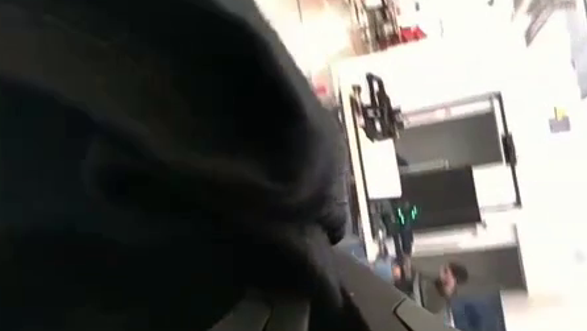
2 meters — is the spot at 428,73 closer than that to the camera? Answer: No.
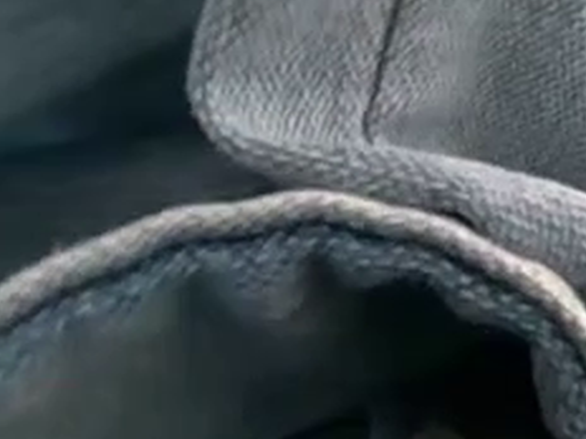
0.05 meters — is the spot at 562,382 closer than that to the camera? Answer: No.
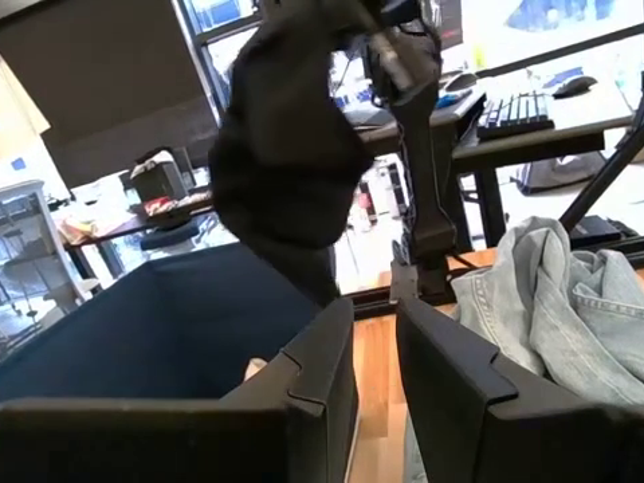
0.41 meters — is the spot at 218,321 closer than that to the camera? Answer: No.
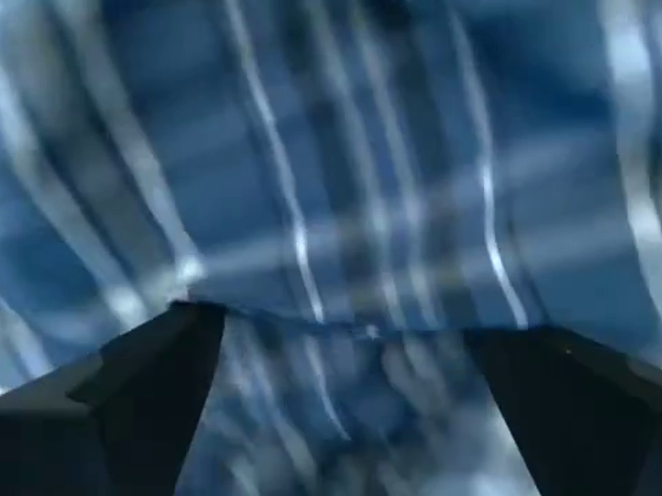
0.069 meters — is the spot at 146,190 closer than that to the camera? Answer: No.
